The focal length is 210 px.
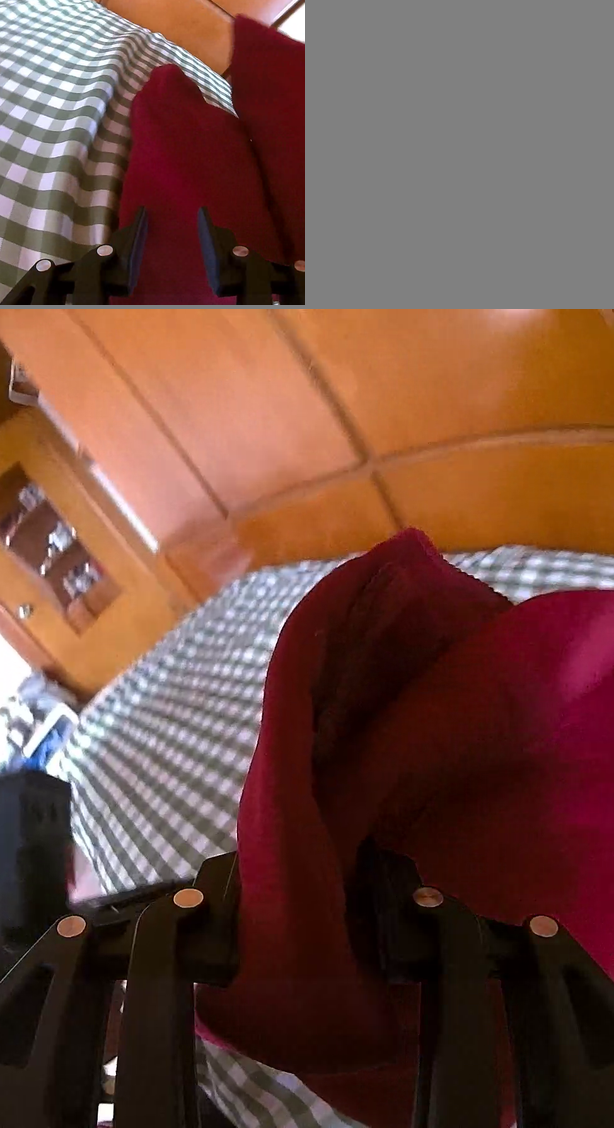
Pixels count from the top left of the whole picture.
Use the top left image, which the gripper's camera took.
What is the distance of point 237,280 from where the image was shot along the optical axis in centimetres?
6.1

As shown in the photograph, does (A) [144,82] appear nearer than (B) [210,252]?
No

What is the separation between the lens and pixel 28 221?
11.8 cm

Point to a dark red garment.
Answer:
(188,152)

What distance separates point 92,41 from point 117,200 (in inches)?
10.24

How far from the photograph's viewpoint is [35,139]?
159 mm

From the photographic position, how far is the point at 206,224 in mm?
96

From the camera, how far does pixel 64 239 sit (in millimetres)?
118

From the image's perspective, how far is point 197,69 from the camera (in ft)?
1.34

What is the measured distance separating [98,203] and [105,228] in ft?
0.07

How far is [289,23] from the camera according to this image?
377mm

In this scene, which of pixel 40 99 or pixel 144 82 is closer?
pixel 40 99

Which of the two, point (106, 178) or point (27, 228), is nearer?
point (27, 228)

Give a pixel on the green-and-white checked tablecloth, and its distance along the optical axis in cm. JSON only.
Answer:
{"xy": [4, 125], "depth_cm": 14.9}

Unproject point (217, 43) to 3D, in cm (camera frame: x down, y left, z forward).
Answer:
(-29.0, -16.5, 47.3)

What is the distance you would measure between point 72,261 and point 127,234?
0.199 ft

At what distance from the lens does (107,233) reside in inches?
5.45

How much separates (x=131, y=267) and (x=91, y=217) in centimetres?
8.3

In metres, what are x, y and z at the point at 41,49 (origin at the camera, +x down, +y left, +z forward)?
(-0.140, 0.153, 0.225)
